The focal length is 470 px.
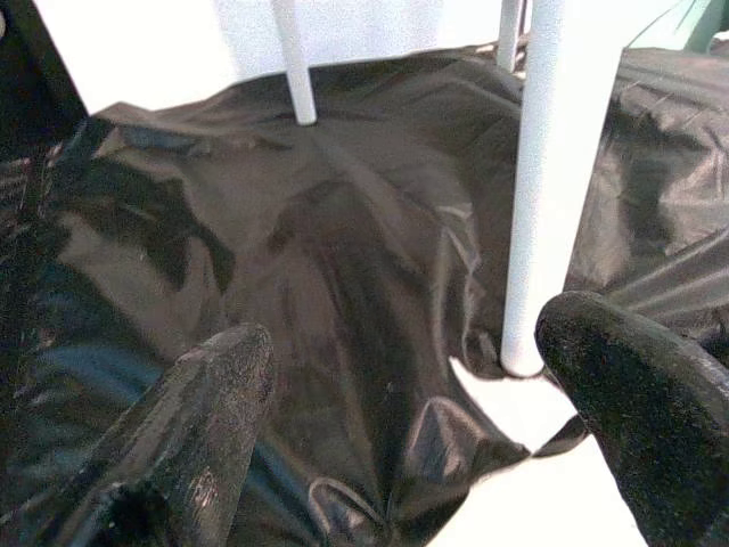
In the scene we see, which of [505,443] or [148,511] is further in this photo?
[505,443]

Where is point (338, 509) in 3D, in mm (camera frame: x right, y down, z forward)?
(-14, 105, 204)

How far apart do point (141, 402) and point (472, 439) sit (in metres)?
0.186

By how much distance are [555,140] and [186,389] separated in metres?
0.160

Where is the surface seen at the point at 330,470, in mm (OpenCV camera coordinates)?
(-19, 91, 214)

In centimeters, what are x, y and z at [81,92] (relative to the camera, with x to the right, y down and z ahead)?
(-35.8, -22.1, 56.6)

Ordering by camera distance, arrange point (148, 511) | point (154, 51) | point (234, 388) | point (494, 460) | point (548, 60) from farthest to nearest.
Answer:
point (154, 51) → point (494, 460) → point (548, 60) → point (234, 388) → point (148, 511)

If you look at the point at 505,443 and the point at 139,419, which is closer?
the point at 139,419

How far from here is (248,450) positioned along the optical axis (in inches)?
3.37

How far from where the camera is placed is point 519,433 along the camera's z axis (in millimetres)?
227

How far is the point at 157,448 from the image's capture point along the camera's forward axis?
0.060 meters

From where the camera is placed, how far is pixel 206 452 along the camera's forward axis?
68mm

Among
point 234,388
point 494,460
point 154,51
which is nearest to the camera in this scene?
point 234,388

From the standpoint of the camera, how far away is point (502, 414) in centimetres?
23.3

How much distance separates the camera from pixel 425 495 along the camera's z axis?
8.21 inches

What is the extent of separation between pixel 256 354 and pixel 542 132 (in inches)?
5.57

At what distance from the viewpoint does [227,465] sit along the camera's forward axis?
0.074 m

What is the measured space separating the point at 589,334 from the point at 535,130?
0.386 ft

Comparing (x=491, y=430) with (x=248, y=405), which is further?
(x=491, y=430)

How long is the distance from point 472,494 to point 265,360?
15.8cm

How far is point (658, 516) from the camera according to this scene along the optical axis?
0.224 feet

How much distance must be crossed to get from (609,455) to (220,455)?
6.5 centimetres

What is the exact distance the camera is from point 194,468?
2.53 inches
